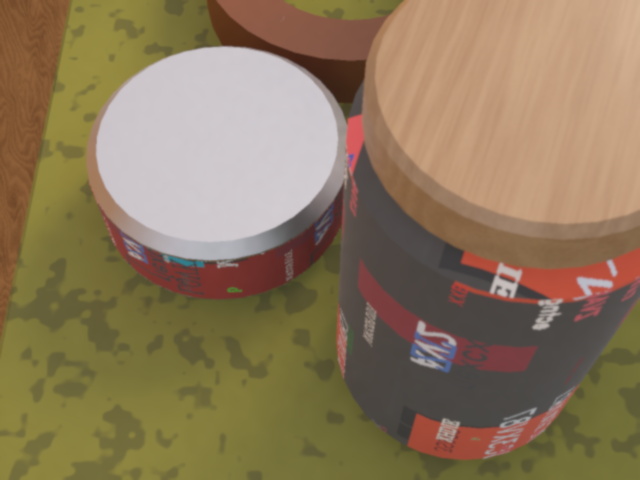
Compute the depth of the can at (220, 171) in camera coordinates. Report lengths in inches. Round it. Answer in a sentence.
The can at (220, 171) has a depth from the camera of 11in.
what is distance of the jar at (488, 216) to the camera
Report lengths in inches. Round it. Answer in a sentence.
The jar at (488, 216) lies at roughly 6in from the camera.
Find the distance between pixel (501, 44) and the camera. Report lengths in inches. Round it. Answer in a sentence.
Pixel (501, 44) is at a depth of 7in.
Tell me the distance from the viewpoint to pixel (493, 129). Report lengths in inches. Round it. Answer in a sentence.
Pixel (493, 129) is at a depth of 7in.
Give me the range from the camera to pixel (194, 36). Report lengths in inches. Round it. Answer in a sentence.
From where the picture was taken, pixel (194, 36) is about 14in away.
